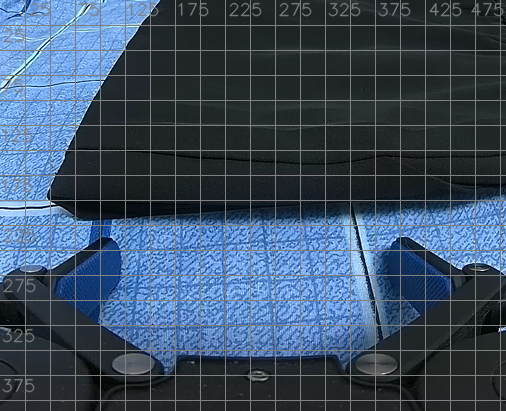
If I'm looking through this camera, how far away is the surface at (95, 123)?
The surface at (95, 123) lies at roughly 16.8 cm from the camera.

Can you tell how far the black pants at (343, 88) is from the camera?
The distance between the lens and the black pants at (343, 88) is 19.7 cm.

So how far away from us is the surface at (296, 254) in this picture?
Judging by eye, the surface at (296, 254) is 15.8 cm from the camera.

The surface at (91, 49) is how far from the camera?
From where the picture was taken, the surface at (91, 49) is about 29.1 cm away.

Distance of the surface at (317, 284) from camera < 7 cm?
No.

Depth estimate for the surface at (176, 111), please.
The camera's distance to the surface at (176, 111) comes out to 18.0 cm.

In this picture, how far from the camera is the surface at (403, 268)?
From the lens, the surface at (403, 268) is about 13.1 cm away.

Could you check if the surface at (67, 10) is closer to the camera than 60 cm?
Yes.

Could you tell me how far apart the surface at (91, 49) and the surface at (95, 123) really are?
Straight-line distance, the surface at (91, 49) to the surface at (95, 123): 16.1 cm.

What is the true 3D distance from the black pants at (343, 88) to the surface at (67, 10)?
A string stretched from the black pants at (343, 88) to the surface at (67, 10) would measure 33.7 cm.

